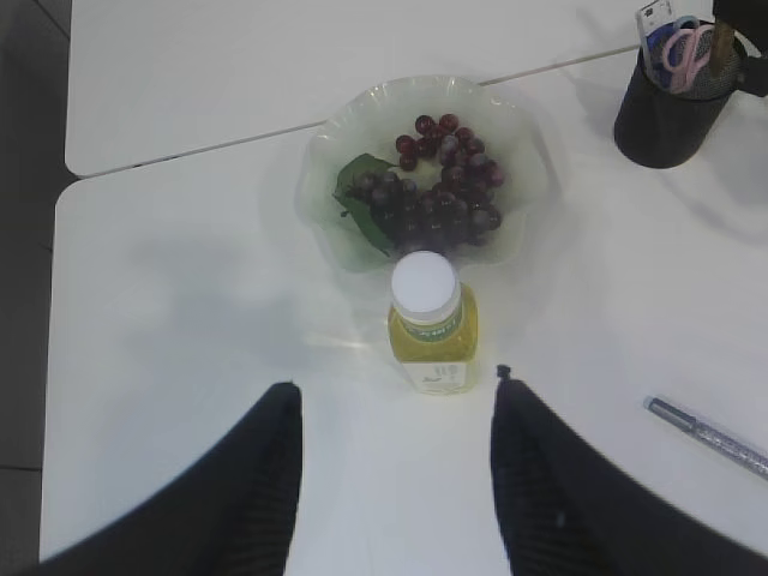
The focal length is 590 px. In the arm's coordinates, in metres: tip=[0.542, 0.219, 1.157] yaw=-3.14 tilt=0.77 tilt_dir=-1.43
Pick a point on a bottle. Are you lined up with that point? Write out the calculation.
Bottle: at (433, 312)
Going straight down, the gripper lands at: (451, 492)
Offset right in the picture ≈ -0.002 m
Offset up in the picture ≈ 0.088 m
Picture right, in the arm's axes = (cos(yaw), sin(yaw)) = (cos(-3.14), sin(-3.14)) = (-1.000, -0.002)
Picture up, in the arm's axes = (-sin(yaw), cos(yaw)) = (0.002, -1.000)
Move = offset right × picture right + offset up × picture up = -0.002 × (-1.000, -0.002) + 0.088 × (0.002, -1.000) = (0.002, -0.088) m
New position = tip + move = (0.542, 0.219) + (0.002, -0.088) = (0.544, 0.131) m
Distance to move = √(0.002² + (-0.088)²) = 0.088 m
Lined up (within 0.02 m)? 0.088 ≥ 0.02, so no
